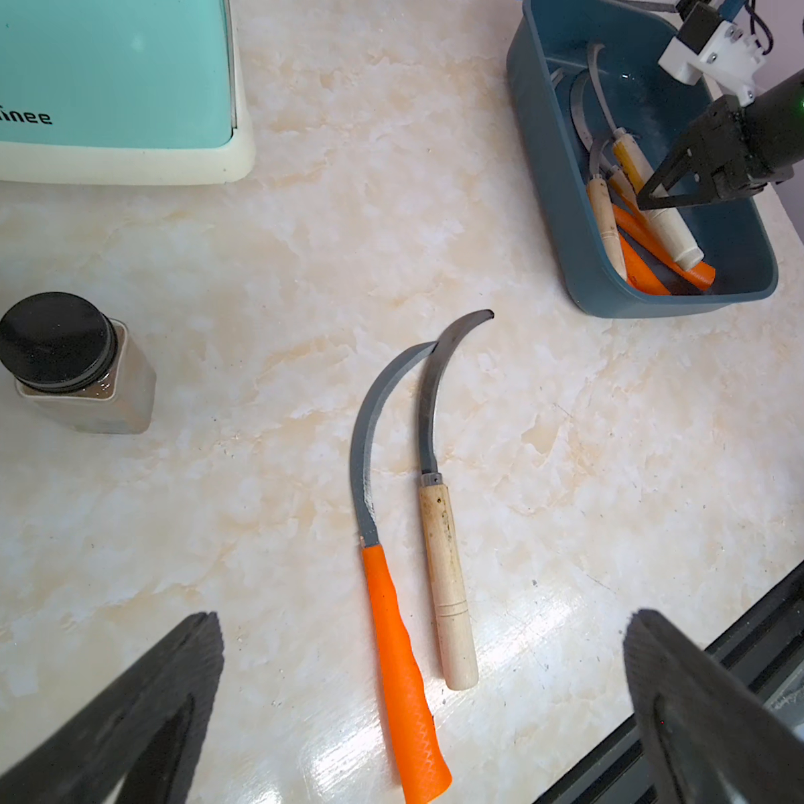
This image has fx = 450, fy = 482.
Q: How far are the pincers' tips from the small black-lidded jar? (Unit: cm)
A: 19.7 cm
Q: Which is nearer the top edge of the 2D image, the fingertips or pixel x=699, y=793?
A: the fingertips
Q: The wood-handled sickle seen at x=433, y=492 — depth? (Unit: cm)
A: 32.9 cm
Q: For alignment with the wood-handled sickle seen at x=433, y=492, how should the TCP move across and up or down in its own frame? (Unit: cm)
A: 1.2 cm to the right, 12.6 cm down
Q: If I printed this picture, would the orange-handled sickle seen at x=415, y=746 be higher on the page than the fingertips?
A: no
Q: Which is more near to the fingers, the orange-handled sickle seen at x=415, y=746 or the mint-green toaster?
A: the orange-handled sickle
